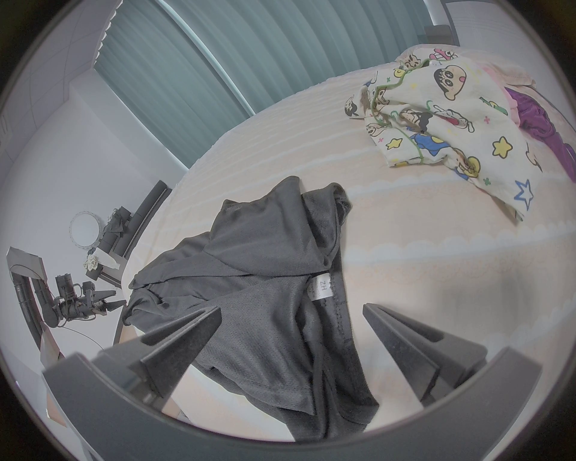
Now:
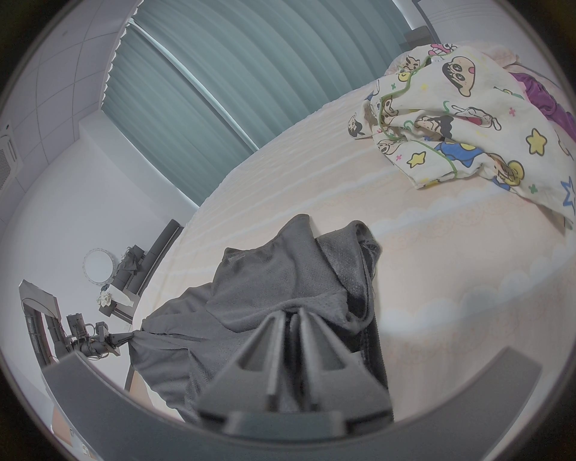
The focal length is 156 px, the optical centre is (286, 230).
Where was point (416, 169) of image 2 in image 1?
[391, 151]
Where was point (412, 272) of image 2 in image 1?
[371, 223]
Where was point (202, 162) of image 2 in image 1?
[194, 122]
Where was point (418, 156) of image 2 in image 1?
[395, 141]
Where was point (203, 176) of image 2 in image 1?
[194, 137]
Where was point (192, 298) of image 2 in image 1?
[188, 246]
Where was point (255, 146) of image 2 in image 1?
[251, 110]
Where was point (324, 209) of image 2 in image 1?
[312, 174]
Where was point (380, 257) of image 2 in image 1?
[350, 211]
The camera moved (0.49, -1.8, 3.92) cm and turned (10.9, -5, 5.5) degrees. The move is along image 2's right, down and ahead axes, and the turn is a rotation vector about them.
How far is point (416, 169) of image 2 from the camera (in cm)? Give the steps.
Same point in image 1: (391, 151)
Lens distortion: too large to triangulate
Depth ≈ 11.6 cm
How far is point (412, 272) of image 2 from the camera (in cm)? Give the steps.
Same point in image 1: (371, 223)
Lens distortion: too large to triangulate
Depth ≈ 8.5 cm
